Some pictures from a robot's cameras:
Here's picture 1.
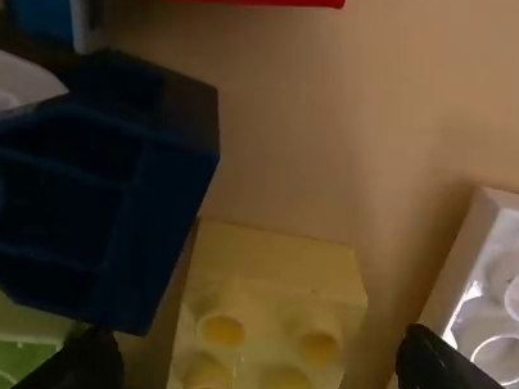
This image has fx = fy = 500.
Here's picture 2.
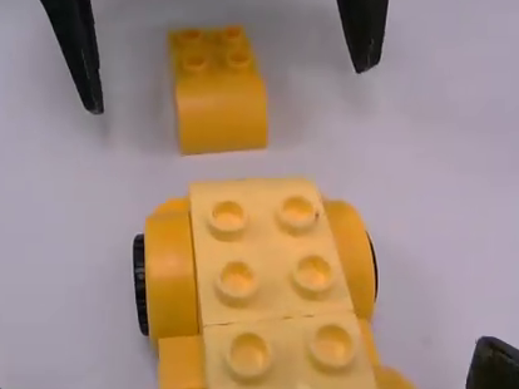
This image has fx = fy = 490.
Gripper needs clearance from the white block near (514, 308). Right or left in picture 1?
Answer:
left
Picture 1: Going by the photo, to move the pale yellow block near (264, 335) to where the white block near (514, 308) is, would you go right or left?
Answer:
right
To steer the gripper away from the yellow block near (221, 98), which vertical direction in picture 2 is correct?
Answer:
down
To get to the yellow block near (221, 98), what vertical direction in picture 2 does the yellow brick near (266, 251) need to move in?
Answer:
up
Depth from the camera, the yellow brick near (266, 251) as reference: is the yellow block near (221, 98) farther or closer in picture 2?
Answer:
farther
